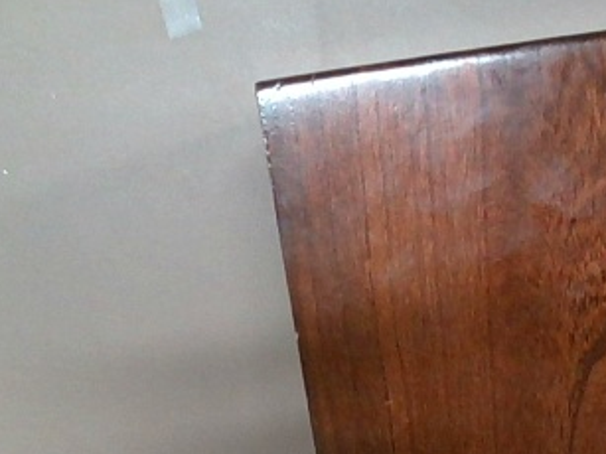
A string stretched from point 42,194 to point 385,77 would measure 31.4 centimetres.
The 3D distance between point 261,255 and point 20,218 comes to 17.4 centimetres.
Comparing how far point 20,218 and point 494,316 are from the camera, the farther is point 20,218.
The distance between the camera and point 249,316 comes out to 55.9 centimetres.
